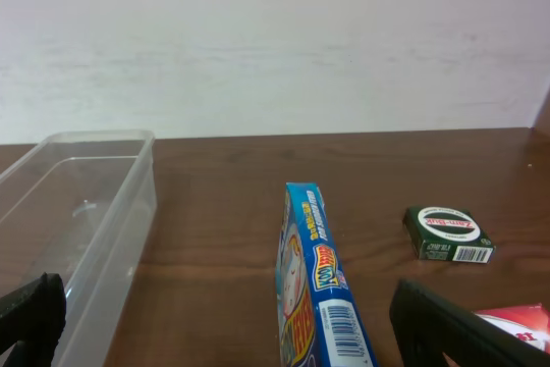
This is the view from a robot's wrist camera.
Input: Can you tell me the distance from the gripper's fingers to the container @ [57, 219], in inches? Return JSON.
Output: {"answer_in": 13.8}
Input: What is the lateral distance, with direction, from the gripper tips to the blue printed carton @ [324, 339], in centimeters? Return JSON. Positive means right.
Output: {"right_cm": 4.4}
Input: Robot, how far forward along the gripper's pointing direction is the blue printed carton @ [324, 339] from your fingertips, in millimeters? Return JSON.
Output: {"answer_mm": 35}
